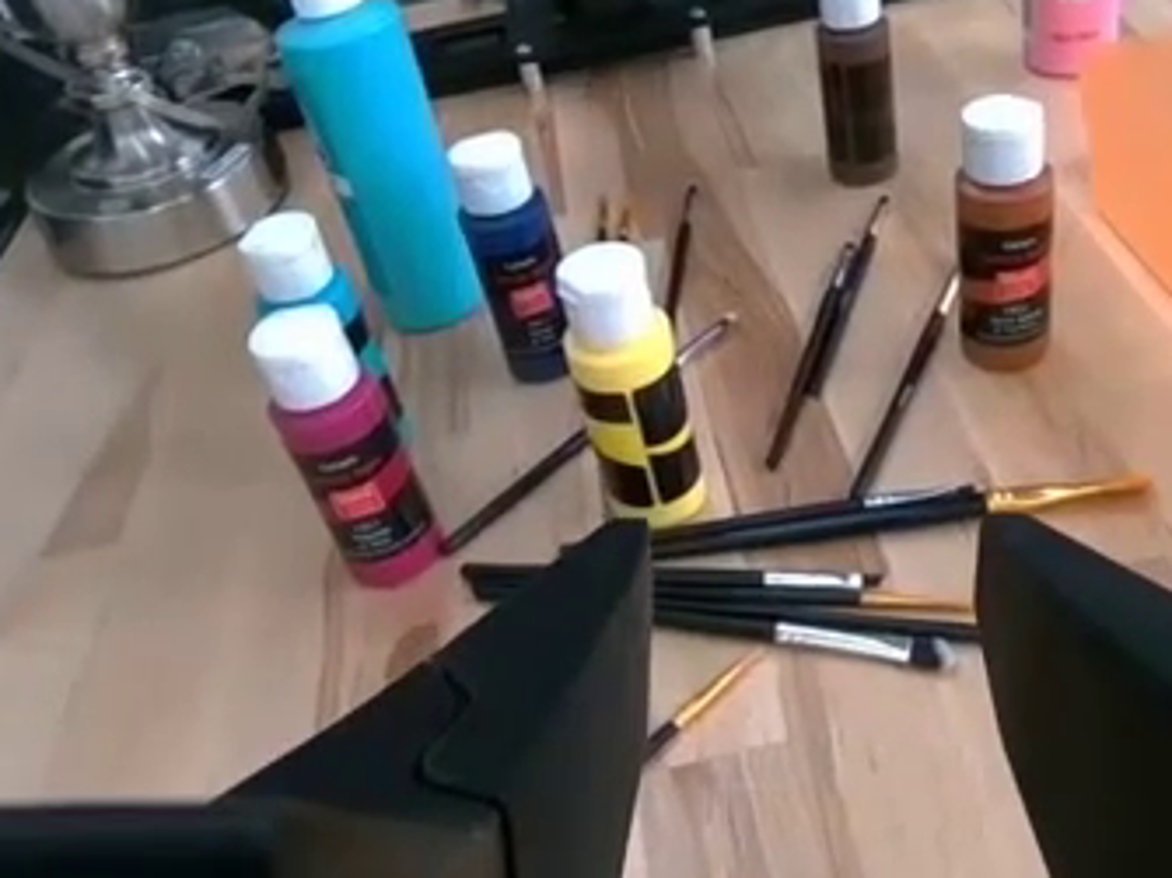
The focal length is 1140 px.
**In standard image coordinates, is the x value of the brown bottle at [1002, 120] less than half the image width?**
no

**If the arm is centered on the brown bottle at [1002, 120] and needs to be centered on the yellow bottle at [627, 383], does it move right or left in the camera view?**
left

